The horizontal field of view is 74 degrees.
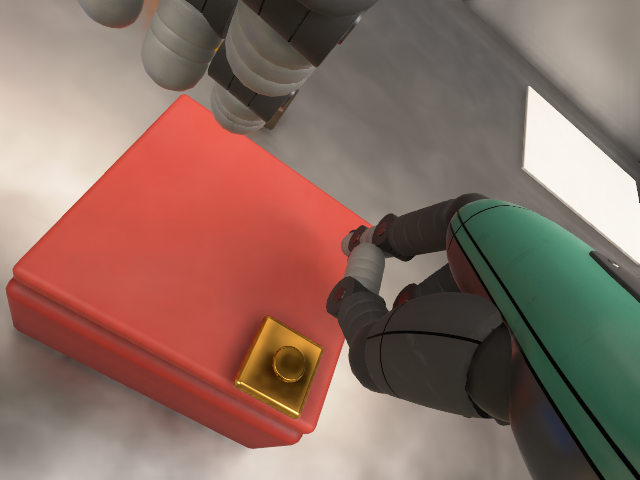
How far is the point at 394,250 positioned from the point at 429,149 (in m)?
0.339

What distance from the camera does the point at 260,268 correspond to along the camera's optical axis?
0.222 meters

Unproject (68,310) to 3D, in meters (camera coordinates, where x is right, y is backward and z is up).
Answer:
(-0.107, -0.181, -0.030)

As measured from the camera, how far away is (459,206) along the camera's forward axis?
137mm

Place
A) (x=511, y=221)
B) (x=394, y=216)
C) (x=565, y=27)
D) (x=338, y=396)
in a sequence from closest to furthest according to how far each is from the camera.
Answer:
1. (x=511, y=221)
2. (x=394, y=216)
3. (x=338, y=396)
4. (x=565, y=27)

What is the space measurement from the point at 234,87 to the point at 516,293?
7.2cm

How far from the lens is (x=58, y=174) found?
266mm

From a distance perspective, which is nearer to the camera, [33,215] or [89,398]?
[89,398]

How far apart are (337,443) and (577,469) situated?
24.0 centimetres

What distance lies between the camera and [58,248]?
0.584 feet

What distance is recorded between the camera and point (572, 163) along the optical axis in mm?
648

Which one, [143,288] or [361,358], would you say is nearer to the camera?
[361,358]

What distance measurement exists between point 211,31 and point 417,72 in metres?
0.506

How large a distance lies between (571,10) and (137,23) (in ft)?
2.171

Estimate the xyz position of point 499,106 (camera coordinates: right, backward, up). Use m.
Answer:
(0.259, -0.618, 0.193)

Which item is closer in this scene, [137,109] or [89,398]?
[89,398]

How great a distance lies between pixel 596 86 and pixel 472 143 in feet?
1.267

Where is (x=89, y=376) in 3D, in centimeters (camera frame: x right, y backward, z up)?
(-12.4, -23.0, -7.3)

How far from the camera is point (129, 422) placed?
230mm

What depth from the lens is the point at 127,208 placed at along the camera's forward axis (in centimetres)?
20.0

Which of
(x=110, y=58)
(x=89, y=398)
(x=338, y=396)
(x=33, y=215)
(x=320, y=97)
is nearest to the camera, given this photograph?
(x=89, y=398)

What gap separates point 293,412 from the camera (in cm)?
18.9

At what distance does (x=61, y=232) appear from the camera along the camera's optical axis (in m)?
0.181
